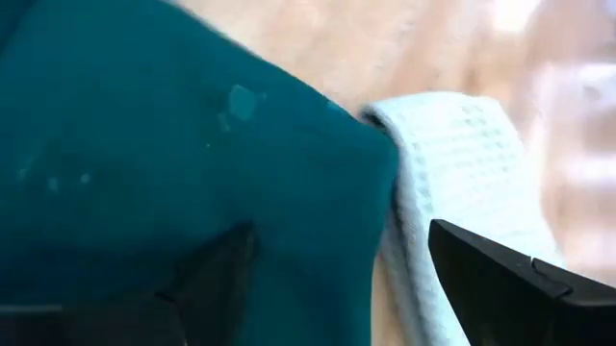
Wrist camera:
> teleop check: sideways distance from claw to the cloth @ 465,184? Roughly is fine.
Right 60 mm.
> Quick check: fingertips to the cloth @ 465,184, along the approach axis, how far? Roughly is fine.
34 mm.
